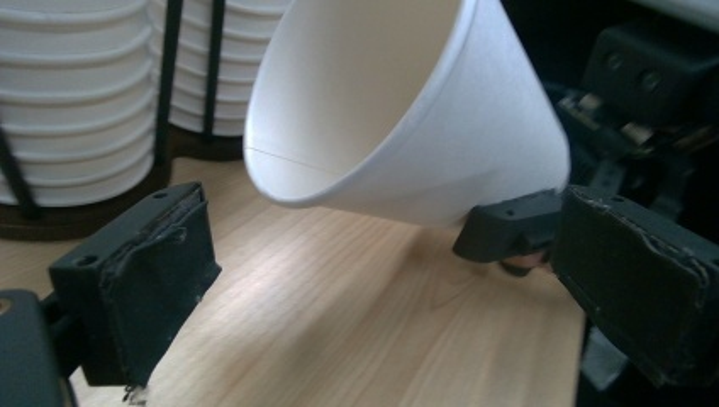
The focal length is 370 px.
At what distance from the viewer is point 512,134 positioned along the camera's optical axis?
110 millimetres

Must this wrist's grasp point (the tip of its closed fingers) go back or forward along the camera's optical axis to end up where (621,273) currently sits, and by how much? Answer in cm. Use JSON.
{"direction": "back", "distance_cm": 4.6}

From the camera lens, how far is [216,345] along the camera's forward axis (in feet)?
0.558

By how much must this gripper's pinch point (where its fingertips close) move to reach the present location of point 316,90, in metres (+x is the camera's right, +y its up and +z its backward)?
(-0.027, 0.046, -0.033)

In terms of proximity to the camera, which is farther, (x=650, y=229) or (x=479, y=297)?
(x=479, y=297)

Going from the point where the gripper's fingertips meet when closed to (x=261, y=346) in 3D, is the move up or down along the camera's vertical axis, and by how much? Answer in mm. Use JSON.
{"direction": "down", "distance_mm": 67}

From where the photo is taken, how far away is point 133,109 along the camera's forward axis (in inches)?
6.56

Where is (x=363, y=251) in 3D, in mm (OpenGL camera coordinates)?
(3, -32, -245)

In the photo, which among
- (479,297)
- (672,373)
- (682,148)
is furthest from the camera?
(479,297)

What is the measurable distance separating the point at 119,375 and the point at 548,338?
0.871 ft

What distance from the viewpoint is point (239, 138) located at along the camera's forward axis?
256 mm

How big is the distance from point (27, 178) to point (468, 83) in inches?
7.11

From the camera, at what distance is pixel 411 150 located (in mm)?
88

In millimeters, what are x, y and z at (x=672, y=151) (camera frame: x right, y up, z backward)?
(138, 23, -161)

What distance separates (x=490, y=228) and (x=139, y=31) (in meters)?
0.160

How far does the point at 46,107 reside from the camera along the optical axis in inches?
5.42

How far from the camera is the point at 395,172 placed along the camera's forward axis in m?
0.092

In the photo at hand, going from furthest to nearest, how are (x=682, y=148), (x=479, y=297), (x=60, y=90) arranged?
(x=479, y=297)
(x=682, y=148)
(x=60, y=90)

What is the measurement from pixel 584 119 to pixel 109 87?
21.0 centimetres

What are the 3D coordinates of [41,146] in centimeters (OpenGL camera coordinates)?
(-12.8, 2.3, -14.7)

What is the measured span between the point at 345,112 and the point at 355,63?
0.019 m

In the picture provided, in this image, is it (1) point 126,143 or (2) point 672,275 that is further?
(1) point 126,143

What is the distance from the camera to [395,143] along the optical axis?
0.083m

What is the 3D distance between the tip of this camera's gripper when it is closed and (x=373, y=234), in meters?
0.149

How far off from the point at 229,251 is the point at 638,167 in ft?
0.681

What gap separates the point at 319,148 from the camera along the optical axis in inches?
5.53

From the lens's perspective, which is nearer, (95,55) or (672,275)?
(672,275)
